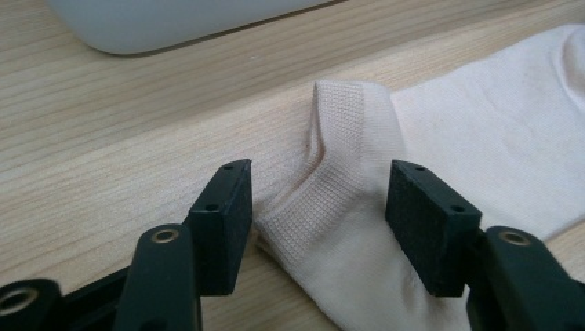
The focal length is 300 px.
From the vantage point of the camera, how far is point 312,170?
0.111 m

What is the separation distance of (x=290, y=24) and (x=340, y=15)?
2.8 cm

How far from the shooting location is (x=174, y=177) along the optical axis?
0.387 feet

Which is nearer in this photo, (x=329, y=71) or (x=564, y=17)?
(x=329, y=71)

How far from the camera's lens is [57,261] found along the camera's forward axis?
103mm

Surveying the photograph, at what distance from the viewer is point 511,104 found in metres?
0.138

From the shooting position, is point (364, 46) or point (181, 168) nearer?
point (181, 168)

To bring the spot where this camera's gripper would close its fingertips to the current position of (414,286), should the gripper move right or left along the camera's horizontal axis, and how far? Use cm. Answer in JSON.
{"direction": "right", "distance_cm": 3.2}

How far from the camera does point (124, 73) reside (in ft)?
0.456

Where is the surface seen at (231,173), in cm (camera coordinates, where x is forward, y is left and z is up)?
(8.8, 1.8, -0.2)

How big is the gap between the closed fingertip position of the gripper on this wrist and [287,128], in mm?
31

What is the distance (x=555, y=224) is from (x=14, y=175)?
0.209m

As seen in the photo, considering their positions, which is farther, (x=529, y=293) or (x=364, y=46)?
(x=364, y=46)

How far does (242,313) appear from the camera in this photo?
9.8cm

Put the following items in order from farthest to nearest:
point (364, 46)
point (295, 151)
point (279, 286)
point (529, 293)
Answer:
point (364, 46) → point (295, 151) → point (279, 286) → point (529, 293)

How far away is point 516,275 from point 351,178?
62mm

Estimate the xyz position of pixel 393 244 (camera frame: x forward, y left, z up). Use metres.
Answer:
(0.107, -0.036, -0.028)

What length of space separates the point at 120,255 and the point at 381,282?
0.298 ft

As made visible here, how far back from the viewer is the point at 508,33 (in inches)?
6.29

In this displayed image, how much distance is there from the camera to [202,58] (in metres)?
0.145

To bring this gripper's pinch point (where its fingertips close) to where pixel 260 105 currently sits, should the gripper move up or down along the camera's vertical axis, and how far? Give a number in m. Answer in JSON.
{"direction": "up", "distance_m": 0.034}

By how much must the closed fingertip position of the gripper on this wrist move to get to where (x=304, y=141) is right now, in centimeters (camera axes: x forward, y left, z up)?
(1.3, 0.5, 1.8)

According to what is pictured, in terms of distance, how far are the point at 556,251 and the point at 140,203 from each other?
15.5cm

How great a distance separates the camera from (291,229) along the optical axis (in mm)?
103

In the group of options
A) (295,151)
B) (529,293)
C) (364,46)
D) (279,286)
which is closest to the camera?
(529,293)

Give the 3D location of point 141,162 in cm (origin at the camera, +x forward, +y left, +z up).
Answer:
(12.0, 6.1, 0.2)

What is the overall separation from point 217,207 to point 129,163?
0.070m
